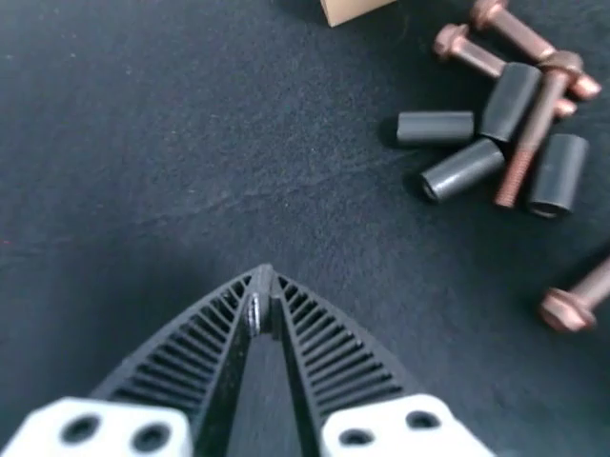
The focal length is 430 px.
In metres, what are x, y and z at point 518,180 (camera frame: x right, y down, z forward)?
(0.093, -0.021, 0.189)

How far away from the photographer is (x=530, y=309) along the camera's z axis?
181mm

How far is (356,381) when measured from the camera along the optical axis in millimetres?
87

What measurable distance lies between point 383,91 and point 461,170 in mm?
69

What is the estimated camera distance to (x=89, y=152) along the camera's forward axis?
0.272m

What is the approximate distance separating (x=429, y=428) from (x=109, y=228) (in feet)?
0.730

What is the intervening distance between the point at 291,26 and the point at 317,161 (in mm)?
96

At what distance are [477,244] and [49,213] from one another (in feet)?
0.803

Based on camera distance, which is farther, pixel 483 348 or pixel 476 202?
pixel 476 202

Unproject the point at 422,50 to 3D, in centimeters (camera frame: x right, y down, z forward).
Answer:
(6.4, -9.7, 23.5)

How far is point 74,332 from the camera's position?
233 mm

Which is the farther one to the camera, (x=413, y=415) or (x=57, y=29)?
(x=57, y=29)

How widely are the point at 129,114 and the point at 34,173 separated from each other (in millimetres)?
72

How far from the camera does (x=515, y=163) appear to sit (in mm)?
190

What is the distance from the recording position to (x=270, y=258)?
0.218 meters

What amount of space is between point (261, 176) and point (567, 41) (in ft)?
0.555

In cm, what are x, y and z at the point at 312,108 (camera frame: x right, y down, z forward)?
(0.4, -6.8, 24.2)

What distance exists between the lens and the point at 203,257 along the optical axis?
228mm

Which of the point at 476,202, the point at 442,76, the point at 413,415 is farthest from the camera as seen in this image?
the point at 442,76

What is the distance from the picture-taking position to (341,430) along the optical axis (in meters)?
0.073

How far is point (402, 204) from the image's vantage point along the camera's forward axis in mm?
210

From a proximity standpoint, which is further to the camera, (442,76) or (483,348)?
(442,76)

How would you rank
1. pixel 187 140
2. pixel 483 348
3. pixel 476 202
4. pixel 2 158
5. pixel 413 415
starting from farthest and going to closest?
pixel 2 158 → pixel 187 140 → pixel 476 202 → pixel 483 348 → pixel 413 415
